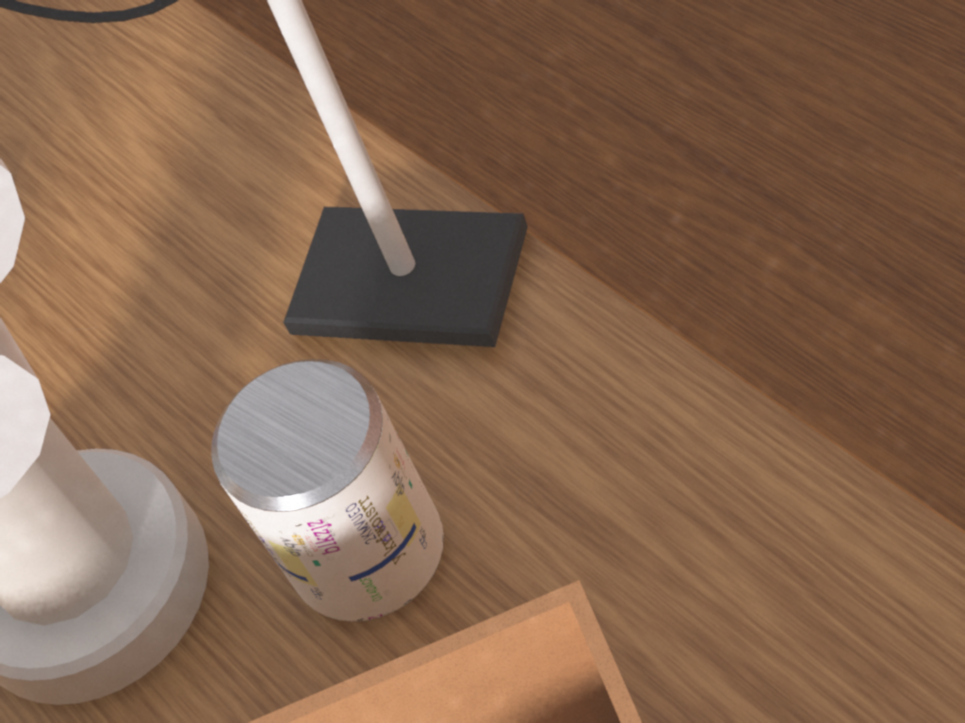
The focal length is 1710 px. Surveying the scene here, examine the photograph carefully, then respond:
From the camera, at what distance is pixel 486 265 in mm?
856

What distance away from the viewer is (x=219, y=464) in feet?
2.317

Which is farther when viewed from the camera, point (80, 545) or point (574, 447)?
point (574, 447)

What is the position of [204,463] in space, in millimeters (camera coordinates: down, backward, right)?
(50, -846, -137)

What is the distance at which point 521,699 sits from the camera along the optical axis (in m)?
0.665

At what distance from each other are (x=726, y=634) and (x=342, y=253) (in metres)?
0.290

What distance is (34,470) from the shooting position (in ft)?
2.311

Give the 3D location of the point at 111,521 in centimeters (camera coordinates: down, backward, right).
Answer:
(7.1, -76.7, -16.6)

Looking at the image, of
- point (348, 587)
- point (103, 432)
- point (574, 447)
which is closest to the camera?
point (348, 587)

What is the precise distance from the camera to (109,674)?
2.518ft

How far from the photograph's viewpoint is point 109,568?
768 mm

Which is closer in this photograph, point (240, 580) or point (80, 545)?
point (80, 545)

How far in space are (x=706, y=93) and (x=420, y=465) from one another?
1.174 meters

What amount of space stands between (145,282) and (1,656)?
0.237 metres

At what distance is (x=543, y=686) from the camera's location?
663 millimetres

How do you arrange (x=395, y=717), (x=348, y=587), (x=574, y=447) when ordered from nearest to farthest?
(x=395, y=717) < (x=348, y=587) < (x=574, y=447)

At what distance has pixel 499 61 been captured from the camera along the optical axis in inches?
78.97

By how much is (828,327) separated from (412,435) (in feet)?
3.097

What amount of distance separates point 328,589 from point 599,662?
0.179 meters

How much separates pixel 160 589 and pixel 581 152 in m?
1.202

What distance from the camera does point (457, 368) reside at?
33.17 inches

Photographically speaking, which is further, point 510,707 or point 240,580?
point 240,580

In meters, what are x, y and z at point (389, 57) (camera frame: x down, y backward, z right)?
(-0.364, -2.053, -0.111)
